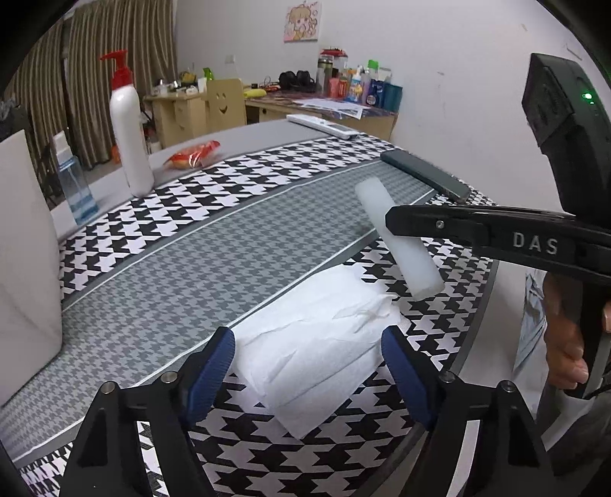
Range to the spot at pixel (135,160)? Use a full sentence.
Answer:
From the lens, the spot at pixel (135,160) is about 20.2 cm away.
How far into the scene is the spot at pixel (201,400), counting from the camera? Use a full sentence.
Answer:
The spot at pixel (201,400) has a depth from the camera of 6.8 cm.
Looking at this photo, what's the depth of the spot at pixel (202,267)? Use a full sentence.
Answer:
The camera depth at the spot at pixel (202,267) is 17.2 cm.
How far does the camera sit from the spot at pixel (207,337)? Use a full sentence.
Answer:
The spot at pixel (207,337) has a depth from the camera of 13.5 cm.
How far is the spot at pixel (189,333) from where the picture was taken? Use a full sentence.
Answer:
In camera coordinates, the spot at pixel (189,333) has a depth of 13.5 cm.
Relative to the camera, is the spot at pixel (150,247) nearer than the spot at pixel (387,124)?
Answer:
yes
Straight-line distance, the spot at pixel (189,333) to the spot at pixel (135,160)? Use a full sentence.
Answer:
The real-world distance between the spot at pixel (189,333) and the spot at pixel (135,160) is approximately 22.1 cm.
